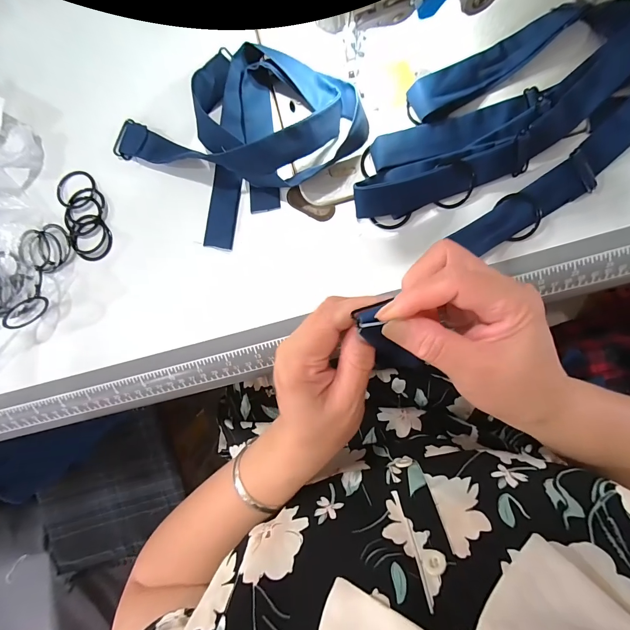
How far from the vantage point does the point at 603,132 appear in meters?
0.24

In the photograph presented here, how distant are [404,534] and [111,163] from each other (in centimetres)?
36.2

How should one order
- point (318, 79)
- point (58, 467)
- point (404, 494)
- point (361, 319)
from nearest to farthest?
point (361, 319) → point (404, 494) → point (318, 79) → point (58, 467)

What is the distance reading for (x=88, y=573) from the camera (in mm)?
603

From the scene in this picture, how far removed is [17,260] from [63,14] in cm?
24.6

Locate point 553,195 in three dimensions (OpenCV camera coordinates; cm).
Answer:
(17.5, -8.8, 24.2)

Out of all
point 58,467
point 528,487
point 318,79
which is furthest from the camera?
point 58,467

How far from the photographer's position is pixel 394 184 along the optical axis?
0.811 feet

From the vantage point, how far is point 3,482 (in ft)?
1.57

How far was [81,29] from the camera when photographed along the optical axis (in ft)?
1.05

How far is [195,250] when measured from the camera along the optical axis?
272 mm

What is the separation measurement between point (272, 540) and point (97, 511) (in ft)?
1.88

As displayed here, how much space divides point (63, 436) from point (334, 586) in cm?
55.3

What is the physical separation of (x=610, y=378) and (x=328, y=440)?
54.9 cm

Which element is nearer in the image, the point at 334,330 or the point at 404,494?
the point at 334,330

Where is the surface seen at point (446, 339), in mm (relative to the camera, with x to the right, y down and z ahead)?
(67, 13, 169)

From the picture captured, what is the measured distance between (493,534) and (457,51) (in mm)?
339

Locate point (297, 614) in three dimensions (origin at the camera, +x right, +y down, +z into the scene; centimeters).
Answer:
(-0.9, 15.9, 17.6)

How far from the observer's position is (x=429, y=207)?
0.841 ft

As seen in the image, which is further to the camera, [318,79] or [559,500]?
[318,79]

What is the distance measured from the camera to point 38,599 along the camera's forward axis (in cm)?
59.2

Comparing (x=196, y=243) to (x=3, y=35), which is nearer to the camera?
(x=196, y=243)

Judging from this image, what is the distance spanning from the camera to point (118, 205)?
284 millimetres
